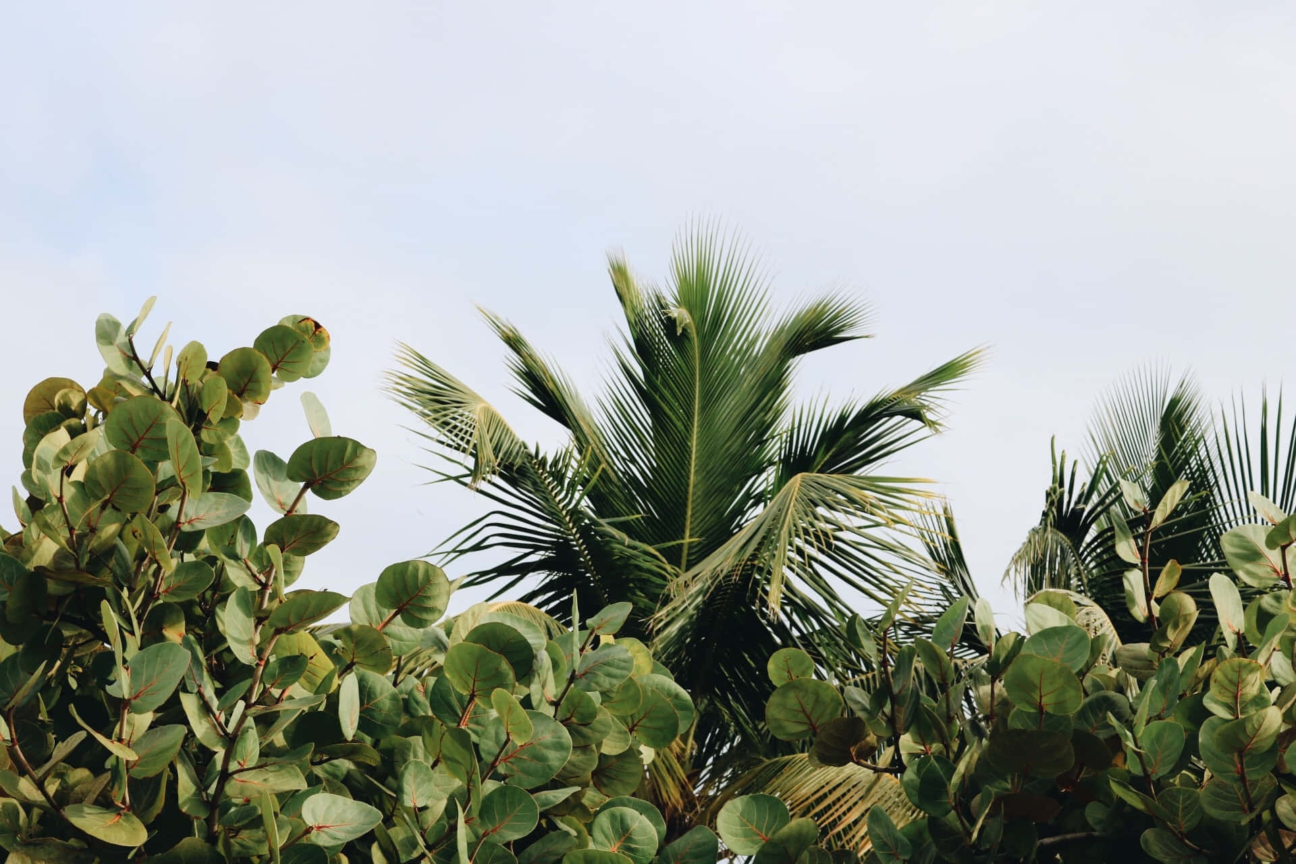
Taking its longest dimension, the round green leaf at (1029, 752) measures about 0.18 m.
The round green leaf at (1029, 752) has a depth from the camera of 3.45 m.
